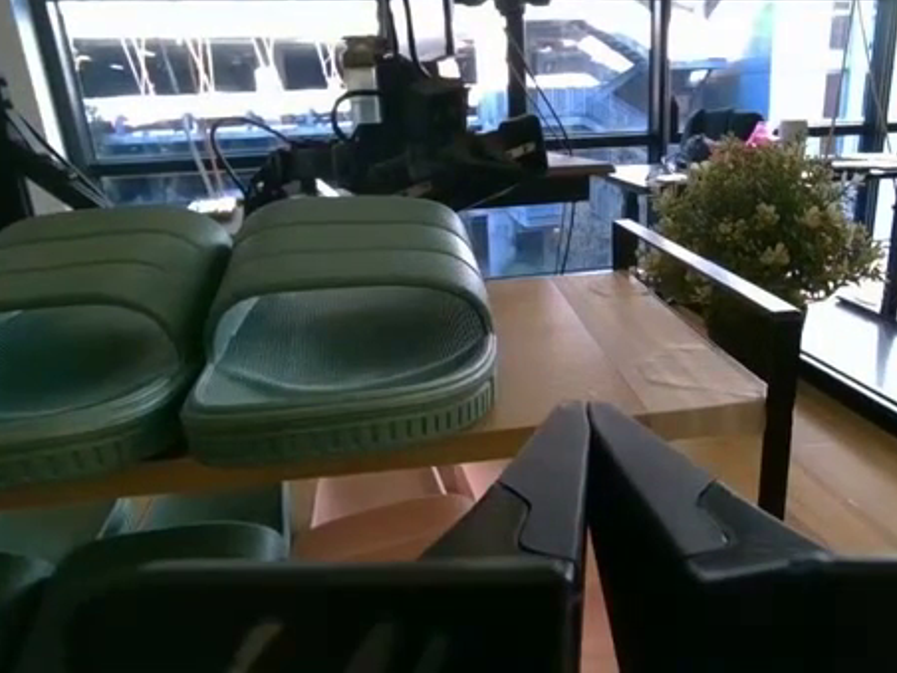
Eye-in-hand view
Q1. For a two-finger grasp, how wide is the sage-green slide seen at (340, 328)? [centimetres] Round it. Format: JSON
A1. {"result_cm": 10}

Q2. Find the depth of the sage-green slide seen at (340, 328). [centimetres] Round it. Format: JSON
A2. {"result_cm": 27}

